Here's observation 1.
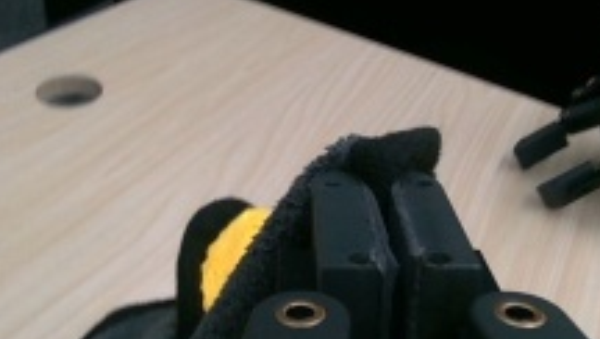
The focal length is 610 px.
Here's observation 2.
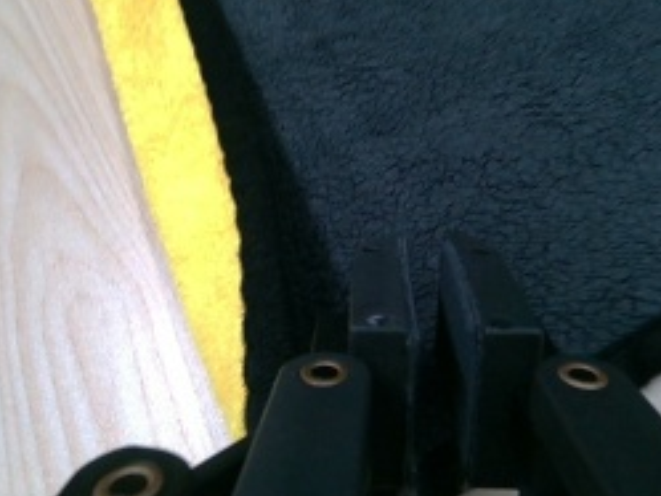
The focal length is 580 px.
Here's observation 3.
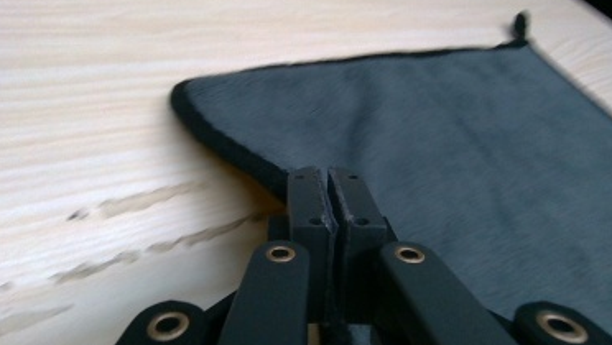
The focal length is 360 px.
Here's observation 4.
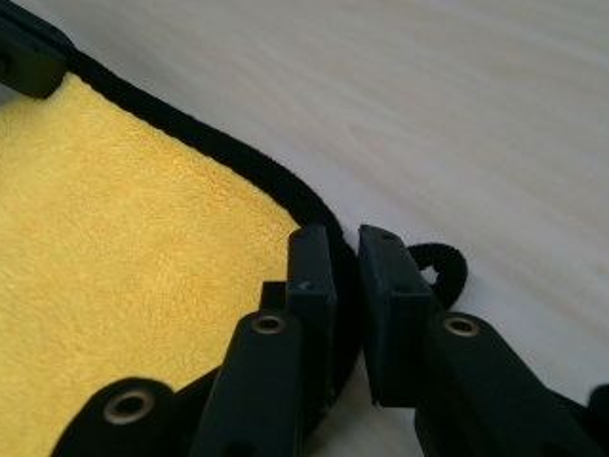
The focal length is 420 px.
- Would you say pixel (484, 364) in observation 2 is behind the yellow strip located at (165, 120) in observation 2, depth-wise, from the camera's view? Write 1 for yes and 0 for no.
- 0
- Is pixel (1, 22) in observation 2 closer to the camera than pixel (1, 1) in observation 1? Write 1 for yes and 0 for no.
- 1
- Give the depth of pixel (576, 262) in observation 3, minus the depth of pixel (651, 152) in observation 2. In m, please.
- 0.076 metres
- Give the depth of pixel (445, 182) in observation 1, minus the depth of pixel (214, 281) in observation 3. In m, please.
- 0.298 metres
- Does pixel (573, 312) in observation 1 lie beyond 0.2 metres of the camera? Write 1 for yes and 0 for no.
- 1
